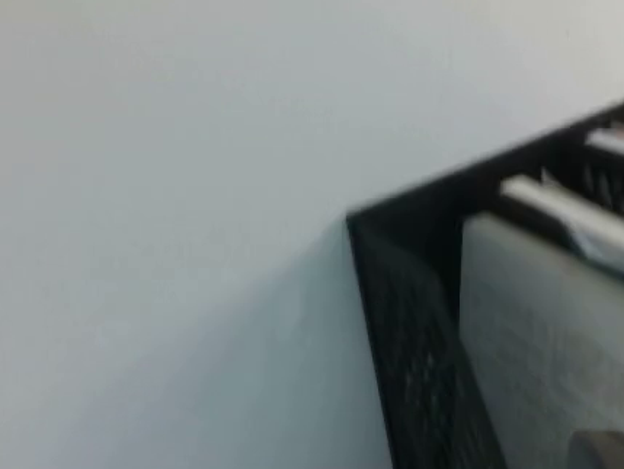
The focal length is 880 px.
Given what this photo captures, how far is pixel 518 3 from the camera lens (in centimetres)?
55.0

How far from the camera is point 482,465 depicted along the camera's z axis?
0.51 metres

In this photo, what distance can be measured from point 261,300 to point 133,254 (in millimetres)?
90

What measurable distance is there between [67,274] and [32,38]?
11.9cm

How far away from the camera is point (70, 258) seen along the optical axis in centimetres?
44.8

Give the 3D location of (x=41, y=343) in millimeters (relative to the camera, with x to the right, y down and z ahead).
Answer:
(-141, 57, 455)

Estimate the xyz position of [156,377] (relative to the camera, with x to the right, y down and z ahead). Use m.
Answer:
(-0.089, 0.083, 0.500)

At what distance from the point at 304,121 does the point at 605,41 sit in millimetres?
234

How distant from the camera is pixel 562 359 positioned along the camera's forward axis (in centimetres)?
47.7

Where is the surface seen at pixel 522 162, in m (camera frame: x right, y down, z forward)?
(0.137, -0.047, 0.579)

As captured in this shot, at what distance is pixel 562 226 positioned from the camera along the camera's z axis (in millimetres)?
483

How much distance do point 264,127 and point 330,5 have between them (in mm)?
74

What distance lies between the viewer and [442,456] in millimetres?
553

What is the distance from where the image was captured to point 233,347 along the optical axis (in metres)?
0.52

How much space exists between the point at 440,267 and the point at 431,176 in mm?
59

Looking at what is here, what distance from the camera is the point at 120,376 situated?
0.49 meters

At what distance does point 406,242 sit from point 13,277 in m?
0.24

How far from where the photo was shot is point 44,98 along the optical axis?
0.42 meters
